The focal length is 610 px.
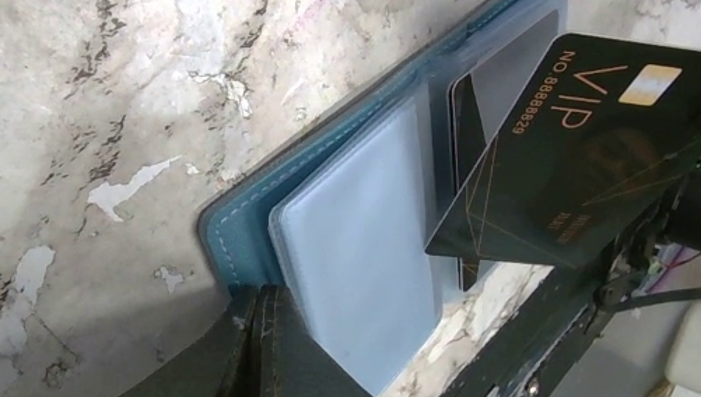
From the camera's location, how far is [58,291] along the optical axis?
110 mm

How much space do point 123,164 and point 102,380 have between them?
0.049m

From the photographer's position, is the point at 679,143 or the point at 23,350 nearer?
the point at 23,350

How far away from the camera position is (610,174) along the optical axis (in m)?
0.162

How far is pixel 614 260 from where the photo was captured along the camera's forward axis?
1.274 feet

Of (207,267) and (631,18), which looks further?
(631,18)

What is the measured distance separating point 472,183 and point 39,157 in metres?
0.115

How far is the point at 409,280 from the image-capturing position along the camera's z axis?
192mm

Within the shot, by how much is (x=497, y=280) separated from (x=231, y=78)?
18.7 centimetres

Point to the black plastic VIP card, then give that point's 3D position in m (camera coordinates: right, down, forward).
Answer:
[572, 161], at (0.056, -0.009, 0.161)

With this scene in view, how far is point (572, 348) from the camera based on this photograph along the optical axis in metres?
0.409

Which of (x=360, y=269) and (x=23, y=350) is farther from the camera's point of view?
(x=360, y=269)

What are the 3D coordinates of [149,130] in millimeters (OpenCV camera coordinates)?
(-39, -13, 114)

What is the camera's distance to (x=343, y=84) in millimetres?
153

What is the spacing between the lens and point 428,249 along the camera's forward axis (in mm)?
194

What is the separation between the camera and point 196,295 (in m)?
0.138

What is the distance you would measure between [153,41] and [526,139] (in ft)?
0.315

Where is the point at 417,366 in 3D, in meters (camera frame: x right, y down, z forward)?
(0.027, 0.068, 0.246)
